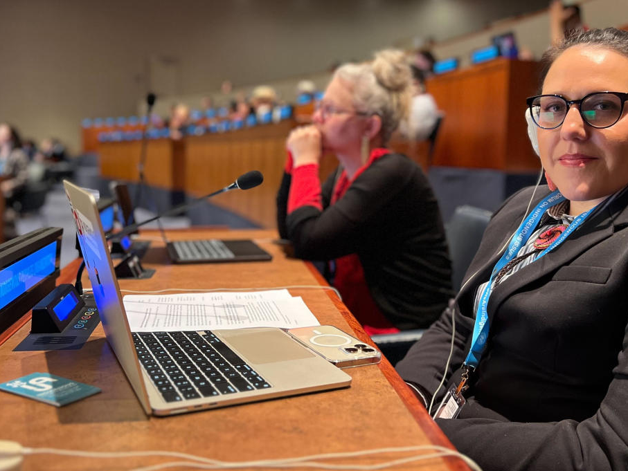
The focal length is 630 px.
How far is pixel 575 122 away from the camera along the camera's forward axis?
37.5 inches

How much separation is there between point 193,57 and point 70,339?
13425 millimetres

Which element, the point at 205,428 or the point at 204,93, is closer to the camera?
the point at 205,428

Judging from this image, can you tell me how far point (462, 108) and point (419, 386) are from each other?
8.99 feet

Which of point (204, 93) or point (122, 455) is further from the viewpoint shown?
point (204, 93)

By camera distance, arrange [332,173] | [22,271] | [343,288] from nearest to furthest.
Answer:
[22,271] < [343,288] < [332,173]

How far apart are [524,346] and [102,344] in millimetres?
660

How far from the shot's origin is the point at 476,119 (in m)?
3.47

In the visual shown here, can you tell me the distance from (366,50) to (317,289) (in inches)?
522

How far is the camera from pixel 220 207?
592 centimetres

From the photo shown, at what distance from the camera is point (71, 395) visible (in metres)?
0.81

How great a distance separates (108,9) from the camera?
1296cm

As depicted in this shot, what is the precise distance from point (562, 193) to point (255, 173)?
72cm

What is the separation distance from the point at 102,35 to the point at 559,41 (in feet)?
44.3

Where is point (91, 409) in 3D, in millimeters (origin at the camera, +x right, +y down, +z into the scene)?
(-264, 206, 774)

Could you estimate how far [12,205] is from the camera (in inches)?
279

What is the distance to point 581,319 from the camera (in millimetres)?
875

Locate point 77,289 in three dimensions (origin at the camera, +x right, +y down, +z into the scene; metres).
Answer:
(-0.48, 0.11, 1.30)

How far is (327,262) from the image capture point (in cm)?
192

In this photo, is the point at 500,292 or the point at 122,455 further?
the point at 500,292

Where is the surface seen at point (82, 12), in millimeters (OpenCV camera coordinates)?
(-4700, -4539, 12857)

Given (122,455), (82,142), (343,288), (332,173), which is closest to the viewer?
(122,455)

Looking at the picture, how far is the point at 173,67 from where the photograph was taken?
44.6ft
